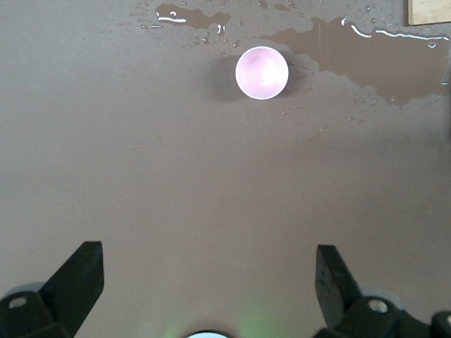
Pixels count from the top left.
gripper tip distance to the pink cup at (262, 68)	16.7in
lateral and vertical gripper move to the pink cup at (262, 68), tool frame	right 2.1in and up 4.7in
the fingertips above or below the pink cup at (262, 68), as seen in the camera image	below
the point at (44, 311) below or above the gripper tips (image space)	below
